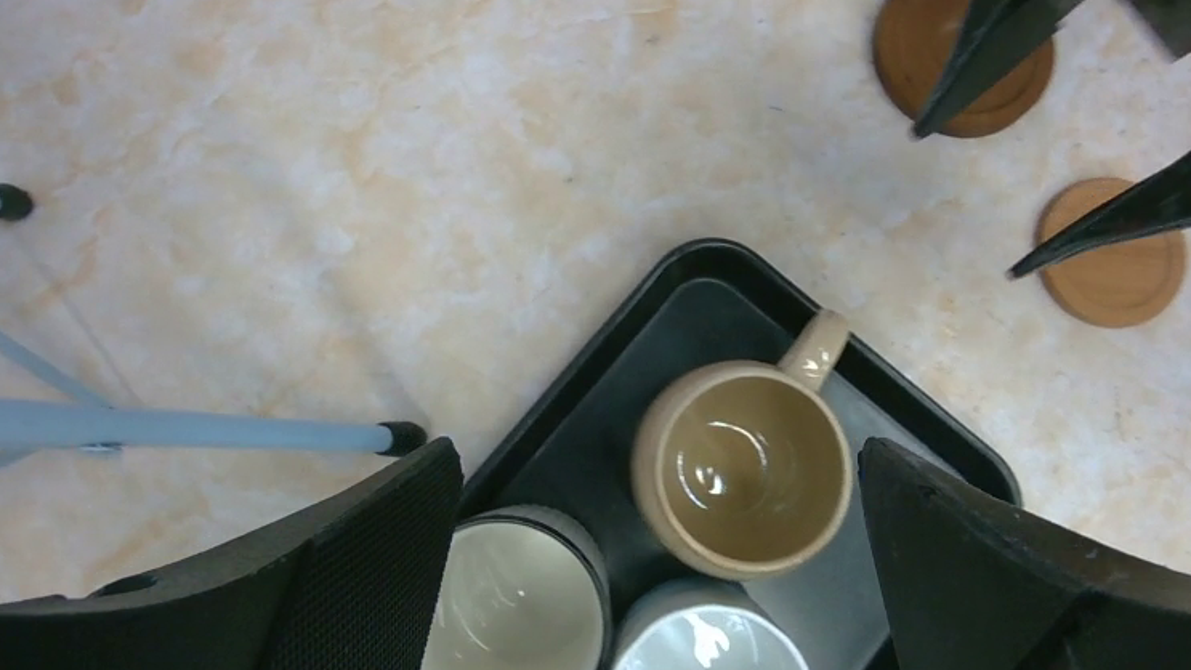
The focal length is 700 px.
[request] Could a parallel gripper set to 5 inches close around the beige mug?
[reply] yes
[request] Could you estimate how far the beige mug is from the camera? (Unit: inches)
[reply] It's 13.3 inches away.
